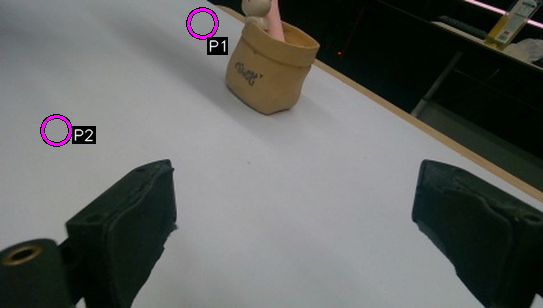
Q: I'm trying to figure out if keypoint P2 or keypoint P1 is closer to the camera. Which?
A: keypoint P2
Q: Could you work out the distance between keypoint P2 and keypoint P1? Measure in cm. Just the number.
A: 33.9
